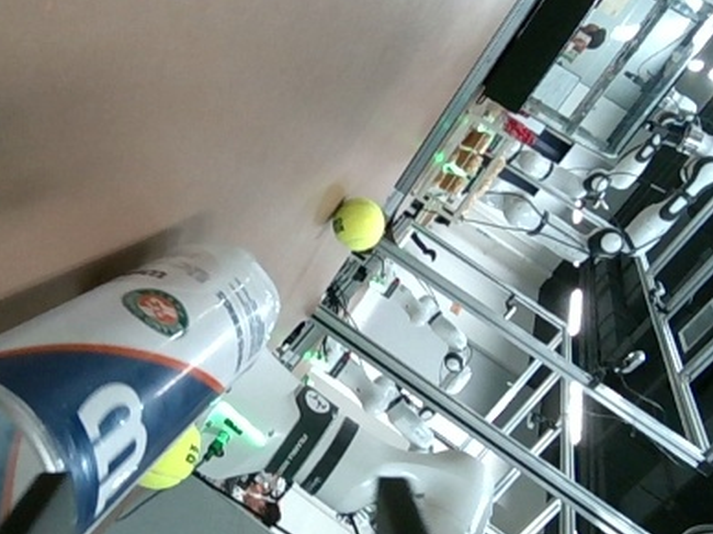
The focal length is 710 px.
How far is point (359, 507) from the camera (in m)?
0.921
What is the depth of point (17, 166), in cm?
20.5
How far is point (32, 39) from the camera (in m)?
0.175
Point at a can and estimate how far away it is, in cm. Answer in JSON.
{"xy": [72, 410], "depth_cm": 20.7}
